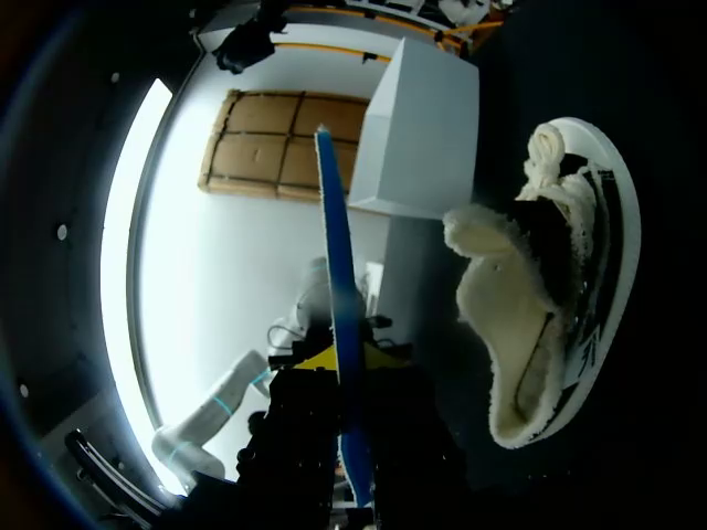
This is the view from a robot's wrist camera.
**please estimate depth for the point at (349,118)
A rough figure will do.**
1.3 m.

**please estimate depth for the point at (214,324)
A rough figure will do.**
1.5 m.

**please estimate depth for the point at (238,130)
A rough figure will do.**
1.3 m.

